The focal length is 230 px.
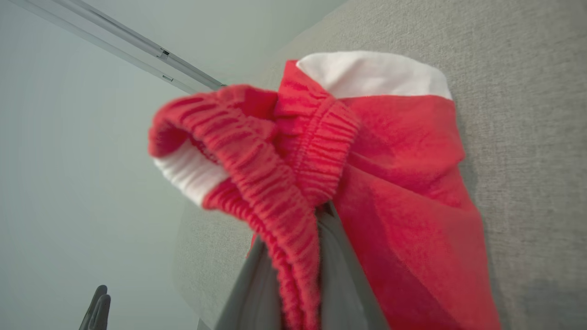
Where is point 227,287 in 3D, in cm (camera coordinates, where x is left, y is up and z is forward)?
(8.5, -15.5, 28.6)

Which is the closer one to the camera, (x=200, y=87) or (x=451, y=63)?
(x=451, y=63)

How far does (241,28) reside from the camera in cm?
72.5

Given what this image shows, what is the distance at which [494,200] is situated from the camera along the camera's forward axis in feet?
0.415

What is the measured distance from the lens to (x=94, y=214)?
2.148ft

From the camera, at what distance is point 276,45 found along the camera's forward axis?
2.484ft

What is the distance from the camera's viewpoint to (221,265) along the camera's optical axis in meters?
0.308

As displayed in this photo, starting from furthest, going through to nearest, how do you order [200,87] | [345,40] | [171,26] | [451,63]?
[200,87] → [171,26] → [345,40] → [451,63]

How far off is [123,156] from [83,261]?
1.070 feet

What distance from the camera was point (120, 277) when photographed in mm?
674

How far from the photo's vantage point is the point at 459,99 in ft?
0.516

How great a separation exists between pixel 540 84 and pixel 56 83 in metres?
1.000

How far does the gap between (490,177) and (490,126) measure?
33 millimetres

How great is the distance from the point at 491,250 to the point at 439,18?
0.193 meters

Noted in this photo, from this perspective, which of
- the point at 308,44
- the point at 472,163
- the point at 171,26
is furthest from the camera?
the point at 171,26

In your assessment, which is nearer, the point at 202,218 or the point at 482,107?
the point at 482,107

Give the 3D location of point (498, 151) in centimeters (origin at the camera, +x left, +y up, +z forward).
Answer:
(-12.1, 0.8, 13.2)

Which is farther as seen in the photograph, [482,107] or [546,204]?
[482,107]

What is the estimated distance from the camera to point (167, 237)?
0.787 m

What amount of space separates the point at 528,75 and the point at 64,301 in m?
0.975

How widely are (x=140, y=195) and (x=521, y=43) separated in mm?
917

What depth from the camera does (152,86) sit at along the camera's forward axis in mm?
830

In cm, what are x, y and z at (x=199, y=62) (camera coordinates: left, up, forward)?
(39.4, 42.4, 93.5)
